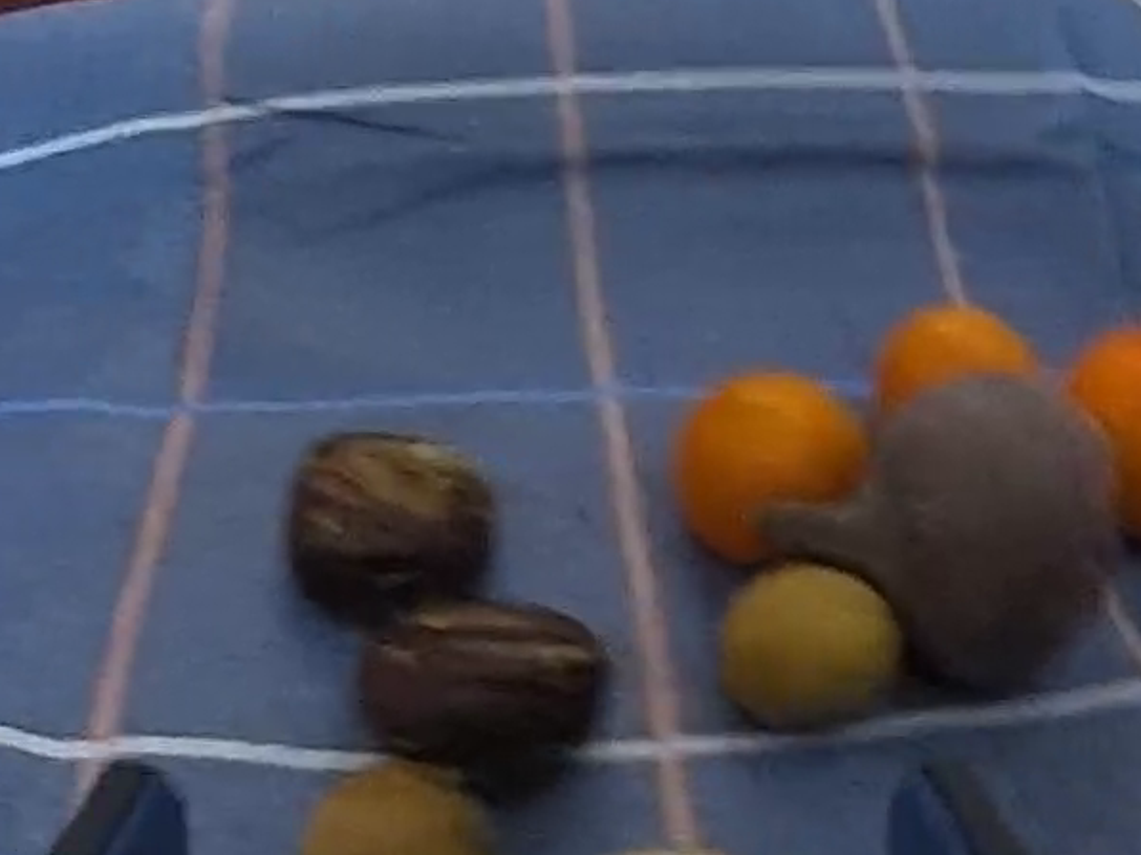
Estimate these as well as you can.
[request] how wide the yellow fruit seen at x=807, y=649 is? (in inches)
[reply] It measures about 1.1 inches.
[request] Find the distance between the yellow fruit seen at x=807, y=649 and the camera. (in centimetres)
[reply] Depth: 17.1 centimetres.
